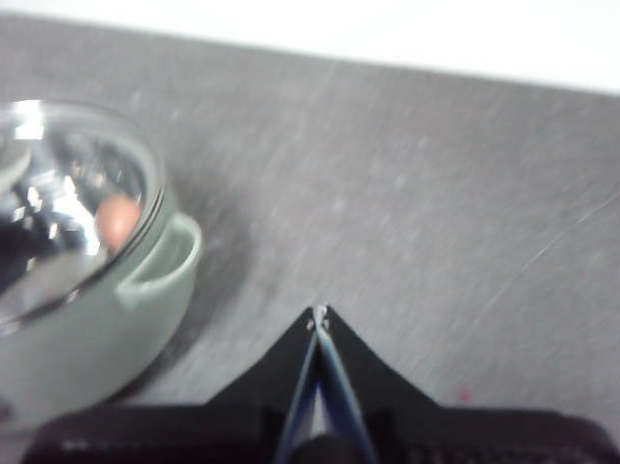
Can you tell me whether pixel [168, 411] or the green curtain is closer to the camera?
There isn't a green curtain in this view.
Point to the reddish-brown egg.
[115, 220]
